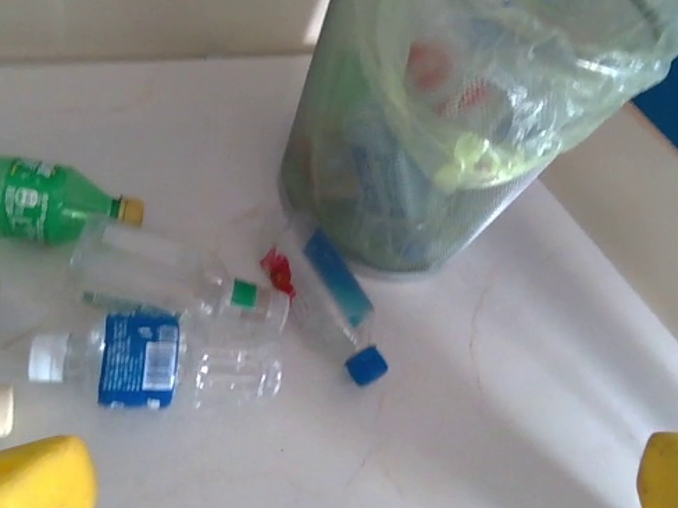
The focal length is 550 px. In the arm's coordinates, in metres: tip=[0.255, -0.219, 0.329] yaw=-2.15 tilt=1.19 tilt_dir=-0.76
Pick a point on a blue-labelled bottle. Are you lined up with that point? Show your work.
Blue-labelled bottle: at (141, 361)
Going straight down, the gripper lands: below the image
Offset right in the image ≈ -0.050 m
Offset up in the image ≈ 0.141 m
Image right, in the arm's axes = (cos(yaw), sin(yaw)) = (cos(-2.15), sin(-2.15)) = (-0.547, -0.837)
Image up, in the arm's axes = (-sin(yaw), cos(yaw)) = (0.837, -0.547)
Move = offset right · image right + offset up · image up = -0.050 · (-0.547, -0.837) + 0.141 · (0.837, -0.547) = (0.145, -0.035) m
Goal = tip + move = (0.255, -0.219) + (0.145, -0.035) = (0.400, -0.254) m
Distance to move = √(0.145² + (-0.035)²) = 0.149 m
Lined up (within 0.02 m)? 0.149 ≥ 0.02, so no
